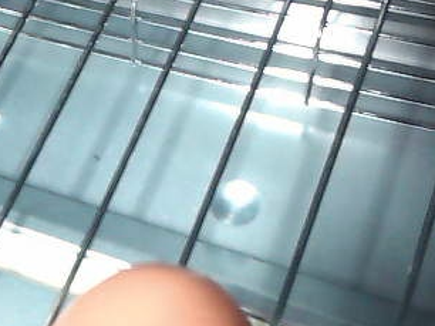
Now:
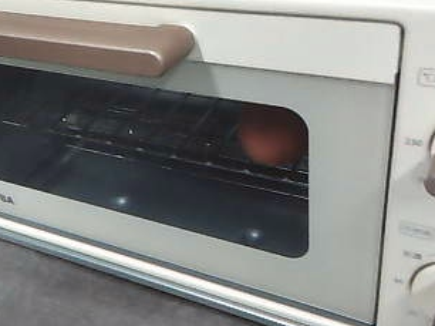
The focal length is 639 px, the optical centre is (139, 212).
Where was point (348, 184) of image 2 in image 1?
out of view
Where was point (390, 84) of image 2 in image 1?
out of view
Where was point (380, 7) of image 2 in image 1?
out of view
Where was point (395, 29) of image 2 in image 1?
out of view
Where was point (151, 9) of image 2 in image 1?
out of view
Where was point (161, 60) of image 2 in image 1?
out of view
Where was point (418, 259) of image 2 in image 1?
out of view
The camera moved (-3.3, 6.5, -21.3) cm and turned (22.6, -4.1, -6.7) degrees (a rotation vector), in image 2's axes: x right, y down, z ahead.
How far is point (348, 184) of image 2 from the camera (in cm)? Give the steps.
In image 1: out of view, so can't triangulate
Estimated depth ≈ 27.2 cm
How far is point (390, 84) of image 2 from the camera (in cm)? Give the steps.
In image 1: out of view, so can't triangulate
Estimated depth ≈ 23.2 cm
